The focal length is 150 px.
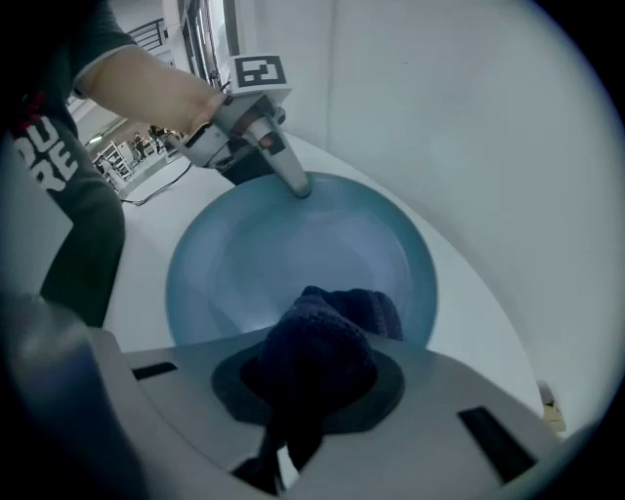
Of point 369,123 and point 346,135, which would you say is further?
point 346,135

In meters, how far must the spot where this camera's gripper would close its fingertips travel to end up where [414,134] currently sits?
0.326

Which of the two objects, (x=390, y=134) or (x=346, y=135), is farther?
(x=346, y=135)

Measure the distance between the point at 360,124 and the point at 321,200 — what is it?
0.760ft

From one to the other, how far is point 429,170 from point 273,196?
0.276 metres

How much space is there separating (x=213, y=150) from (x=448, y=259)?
1.052ft

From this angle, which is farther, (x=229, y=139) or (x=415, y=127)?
(x=415, y=127)

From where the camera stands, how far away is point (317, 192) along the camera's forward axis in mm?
184

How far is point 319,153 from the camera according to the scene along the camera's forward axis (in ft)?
1.014

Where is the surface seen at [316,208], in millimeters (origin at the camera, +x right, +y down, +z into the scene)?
(2, -54, 187)

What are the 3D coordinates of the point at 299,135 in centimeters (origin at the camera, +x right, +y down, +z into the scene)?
(-5.1, -36.5, 39.9)

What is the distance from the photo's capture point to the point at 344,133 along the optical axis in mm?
294

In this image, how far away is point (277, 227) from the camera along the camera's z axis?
0.595 feet

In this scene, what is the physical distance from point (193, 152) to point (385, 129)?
0.317 meters

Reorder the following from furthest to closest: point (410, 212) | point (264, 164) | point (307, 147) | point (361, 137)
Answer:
point (307, 147)
point (361, 137)
point (410, 212)
point (264, 164)

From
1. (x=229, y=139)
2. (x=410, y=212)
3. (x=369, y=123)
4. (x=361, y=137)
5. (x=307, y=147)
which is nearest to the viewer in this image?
(x=229, y=139)

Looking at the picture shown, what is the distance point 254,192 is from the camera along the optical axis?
0.174 meters

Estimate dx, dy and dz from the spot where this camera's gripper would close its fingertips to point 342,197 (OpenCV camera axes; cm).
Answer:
(4.1, -11.9, 7.4)

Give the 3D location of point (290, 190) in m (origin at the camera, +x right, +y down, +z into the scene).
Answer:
(-0.032, -0.077, 0.183)

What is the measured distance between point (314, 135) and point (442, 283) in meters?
0.453

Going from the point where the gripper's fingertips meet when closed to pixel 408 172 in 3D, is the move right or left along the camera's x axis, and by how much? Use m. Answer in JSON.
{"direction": "right", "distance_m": 0.194}

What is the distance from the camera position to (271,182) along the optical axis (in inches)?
6.96

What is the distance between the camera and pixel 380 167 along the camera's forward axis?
28.8 centimetres

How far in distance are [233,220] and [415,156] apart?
0.323m

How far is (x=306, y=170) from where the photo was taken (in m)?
0.279

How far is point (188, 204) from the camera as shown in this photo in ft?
0.790
